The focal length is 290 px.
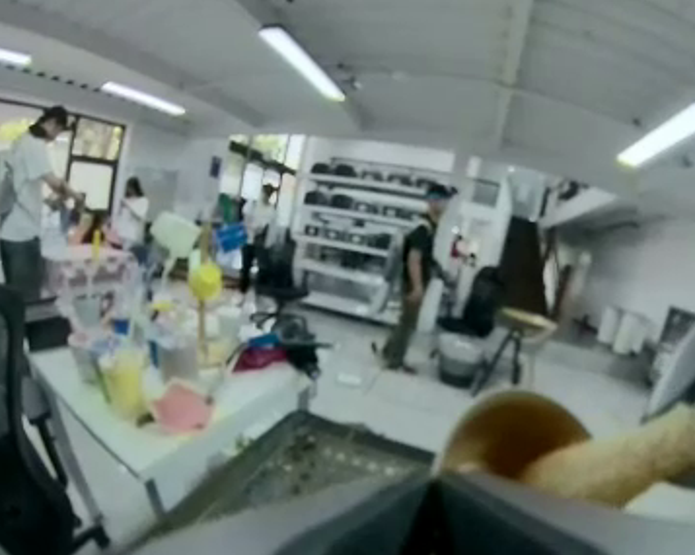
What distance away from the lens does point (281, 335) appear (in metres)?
0.767

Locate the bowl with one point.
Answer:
(509,427)

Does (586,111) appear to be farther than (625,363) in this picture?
No

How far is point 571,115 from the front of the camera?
7.157 feet

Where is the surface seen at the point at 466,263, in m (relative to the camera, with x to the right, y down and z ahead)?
(1.619, -0.223, 3.837)

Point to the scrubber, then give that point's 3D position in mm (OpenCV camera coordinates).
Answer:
[625, 458], at (94, 62, 59)

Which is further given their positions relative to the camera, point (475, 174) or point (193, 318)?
point (475, 174)

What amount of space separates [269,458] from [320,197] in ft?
12.856

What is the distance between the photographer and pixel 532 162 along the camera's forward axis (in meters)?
3.288

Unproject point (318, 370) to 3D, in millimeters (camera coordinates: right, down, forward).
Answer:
(-77, 225, 705)

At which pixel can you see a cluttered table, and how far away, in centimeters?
(164, 396), 51.7 centimeters

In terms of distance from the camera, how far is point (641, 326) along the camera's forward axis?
2.762m

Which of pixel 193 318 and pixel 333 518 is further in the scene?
pixel 193 318

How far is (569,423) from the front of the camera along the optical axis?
107 millimetres

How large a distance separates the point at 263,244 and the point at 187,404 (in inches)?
120.75

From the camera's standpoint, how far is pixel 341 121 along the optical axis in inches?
172.45

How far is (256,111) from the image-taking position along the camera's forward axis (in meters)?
4.570

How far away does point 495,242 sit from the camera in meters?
3.835

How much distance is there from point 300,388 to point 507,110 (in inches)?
122.45

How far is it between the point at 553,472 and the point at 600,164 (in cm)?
432.2
